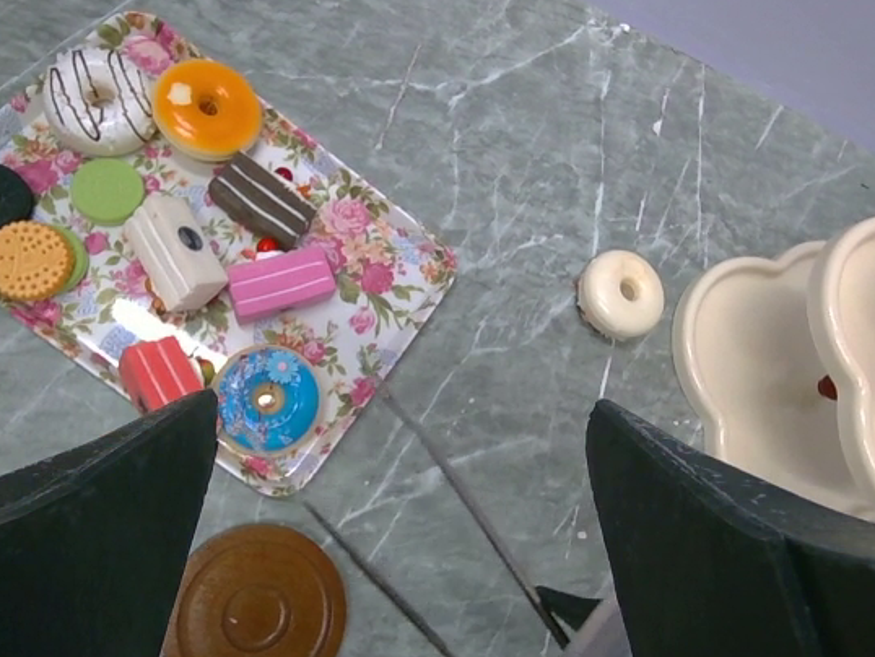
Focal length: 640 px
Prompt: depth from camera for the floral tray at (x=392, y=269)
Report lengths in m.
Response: 0.46

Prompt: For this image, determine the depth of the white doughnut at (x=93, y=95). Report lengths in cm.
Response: 41

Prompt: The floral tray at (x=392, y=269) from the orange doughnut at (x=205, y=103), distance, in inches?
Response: 7

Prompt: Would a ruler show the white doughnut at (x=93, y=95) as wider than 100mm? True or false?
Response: false

